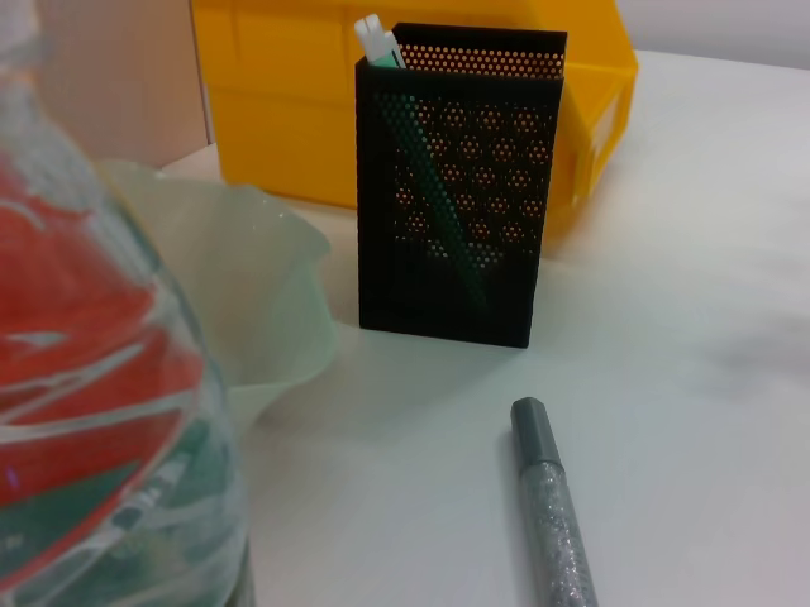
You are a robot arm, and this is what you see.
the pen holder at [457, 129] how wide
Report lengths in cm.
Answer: about 7.0 centimeters
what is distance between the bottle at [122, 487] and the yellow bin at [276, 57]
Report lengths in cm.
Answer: about 33.3 centimeters
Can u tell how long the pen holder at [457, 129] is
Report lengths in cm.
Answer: about 12.9 centimeters
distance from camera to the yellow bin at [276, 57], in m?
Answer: about 0.389 meters
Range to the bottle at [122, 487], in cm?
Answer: about 9.2 centimeters
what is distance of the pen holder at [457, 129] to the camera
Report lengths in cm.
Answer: about 27.3 centimeters
